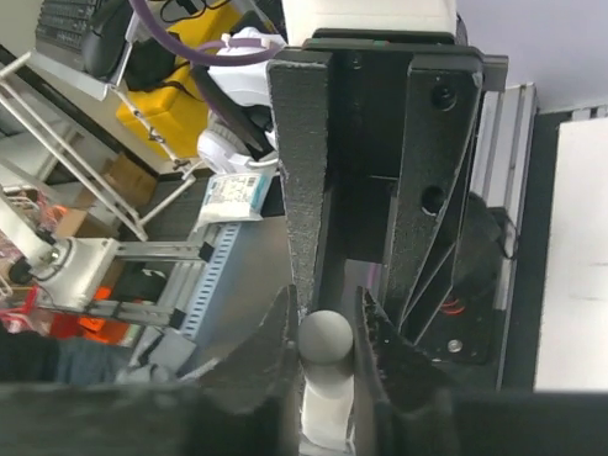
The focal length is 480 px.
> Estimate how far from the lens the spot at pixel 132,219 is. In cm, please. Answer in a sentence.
That's 258.3 cm.
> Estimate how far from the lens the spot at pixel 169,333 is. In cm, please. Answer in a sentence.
That's 75.2 cm.
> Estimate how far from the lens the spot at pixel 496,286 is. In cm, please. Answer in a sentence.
That's 52.7 cm.
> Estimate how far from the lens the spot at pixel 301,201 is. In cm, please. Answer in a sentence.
That's 16.6 cm.
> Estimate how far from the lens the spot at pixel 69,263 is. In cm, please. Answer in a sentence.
That's 92.7 cm.
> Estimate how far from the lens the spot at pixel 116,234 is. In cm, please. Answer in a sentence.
That's 261.1 cm.
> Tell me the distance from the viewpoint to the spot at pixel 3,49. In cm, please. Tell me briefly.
227.7 cm, roughly.
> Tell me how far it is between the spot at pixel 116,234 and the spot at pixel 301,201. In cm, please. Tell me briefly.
Roughly 263.9 cm.
